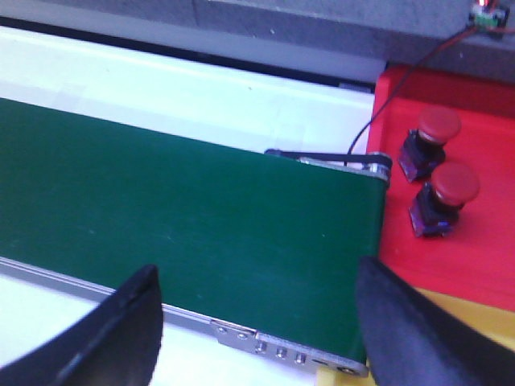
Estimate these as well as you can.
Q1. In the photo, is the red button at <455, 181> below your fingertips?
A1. No.

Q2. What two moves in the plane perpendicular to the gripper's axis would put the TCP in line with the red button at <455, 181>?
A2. Aligning the claw with the red button at <455, 181> in the gripper's frame takes 0.162m to the right and 0.044m down.

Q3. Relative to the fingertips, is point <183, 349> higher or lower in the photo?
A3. Point <183, 349> is lower in the photo.

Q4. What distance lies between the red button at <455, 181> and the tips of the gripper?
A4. The distance separating the red button at <455, 181> from the fingertips is 0.274m.

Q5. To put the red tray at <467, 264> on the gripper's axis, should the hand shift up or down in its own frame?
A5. For pointing at the red tray at <467, 264>, the required vertical shift in the tool frame is down.

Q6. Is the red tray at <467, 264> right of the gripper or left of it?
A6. In the photo, the red tray is found to the right of the gripper.

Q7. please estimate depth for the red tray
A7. The image puts the red tray at a depth of 0.372m.

